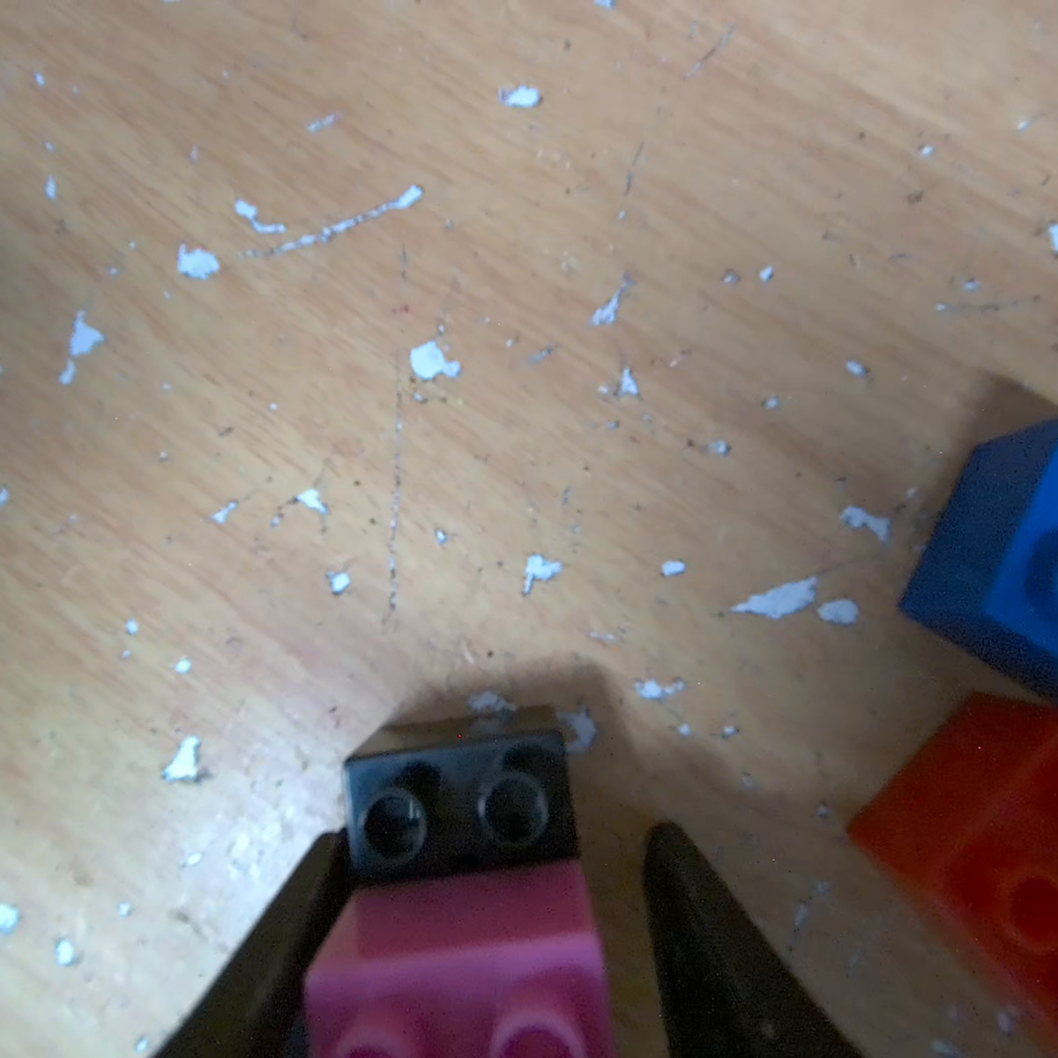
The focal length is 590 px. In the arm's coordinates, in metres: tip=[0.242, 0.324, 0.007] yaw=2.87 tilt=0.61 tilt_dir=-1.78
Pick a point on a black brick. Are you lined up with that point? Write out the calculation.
Black brick: at (459, 804)
Where the gripper would land, going straight down: (482, 862)
Error right in the picture ≈ -0.003 m
Error up in the picture ≈ 0.013 m
Picture right, in the arm's axes = (cos(yaw), sin(yaw)) = (cos(2.87), sin(2.87)) = (-0.963, 0.268)
Picture up, in the arm's axes = (-sin(yaw), cos(yaw)) = (-0.268, -0.963)
Move = error right × picture right + error up × picture up = -0.003 × (-0.963, 0.268) + 0.013 × (-0.268, -0.963) = (-0.001, -0.013) m
Target = tip + move = (0.242, 0.324) + (-0.001, -0.013) = (0.241, 0.311) m
Distance to move = √((-0.001)² + (-0.013)²) = 0.013 m
Lined up (within 0.02 m)? 0.013 < 0.02, so yes
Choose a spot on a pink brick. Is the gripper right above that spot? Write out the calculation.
Pink brick: at (459, 954)
Where the gripper would land, going straight down: (482, 862)
Error right in the picture ≈ -0.001 m
Error up in the picture ≈ 0.003 m
Picture right, in the arm's axes = (cos(yaw), sin(yaw)) = (cos(2.87), sin(2.87)) = (-0.963, 0.268)
Picture up, in the arm's axes = (-sin(yaw), cos(yaw)) = (-0.268, -0.963)
Move = error right × picture right + error up × picture up = -0.001 × (-0.963, 0.268) + 0.003 × (-0.268, -0.963) = (0.000, -0.003) m
Target = tip + move = (0.242, 0.324) + (0.000, -0.003) = (0.242, 0.321) m
Distance to move = √(0.000² + (-0.003)²) = 0.003 m
Lined up (within 0.02 m)? 0.003 < 0.02, so yes
